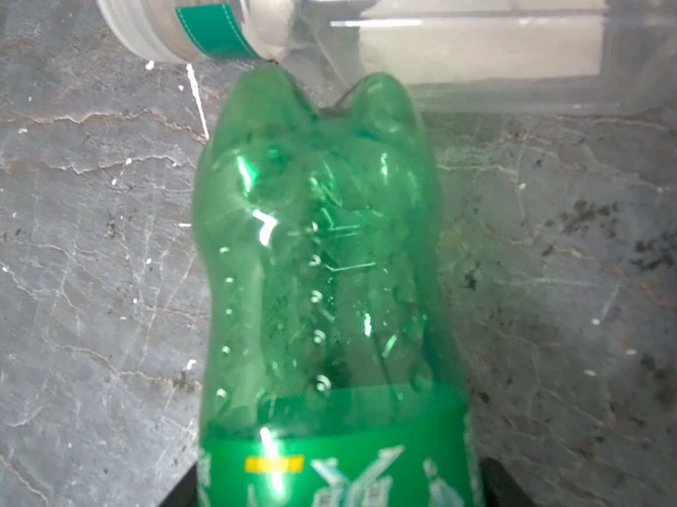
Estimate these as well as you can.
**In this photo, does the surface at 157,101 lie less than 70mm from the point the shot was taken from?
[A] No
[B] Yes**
A

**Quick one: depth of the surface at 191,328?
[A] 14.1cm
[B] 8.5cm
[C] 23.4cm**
A

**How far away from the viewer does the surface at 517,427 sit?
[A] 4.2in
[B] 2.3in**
A

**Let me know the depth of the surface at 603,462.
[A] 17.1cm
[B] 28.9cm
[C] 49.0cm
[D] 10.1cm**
D

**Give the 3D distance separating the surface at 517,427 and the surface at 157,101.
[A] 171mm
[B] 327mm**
A

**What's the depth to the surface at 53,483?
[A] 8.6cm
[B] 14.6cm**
B

